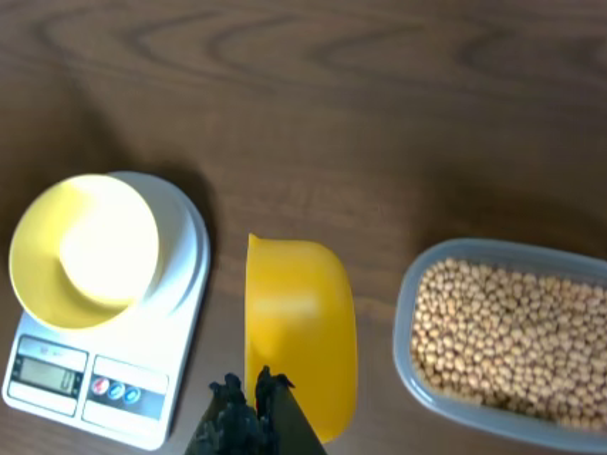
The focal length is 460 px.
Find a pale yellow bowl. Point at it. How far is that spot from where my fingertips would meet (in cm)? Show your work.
Where the fingertips would meet: pixel (236, 423), depth ≈ 9.5 cm
Pale yellow bowl: pixel (86, 243), depth ≈ 38.8 cm
Forward = object depth - fingertip depth = 38.8 - 9.5 = 29.3 cm
Right of the fingertips ≈ -12.7 cm
Down from the fingertips ≈ -4.3 cm
Straight-line distance = √(forward² + right² + down²) = √(29.3² + (-12.7)² + (-4.3)²) = 32.2 cm
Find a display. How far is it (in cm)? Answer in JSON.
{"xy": [40, 374], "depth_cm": 39.3}
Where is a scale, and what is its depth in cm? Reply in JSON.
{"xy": [94, 378], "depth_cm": 38.2}
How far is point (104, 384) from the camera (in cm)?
38.0
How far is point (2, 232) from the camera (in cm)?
45.4
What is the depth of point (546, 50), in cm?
40.8
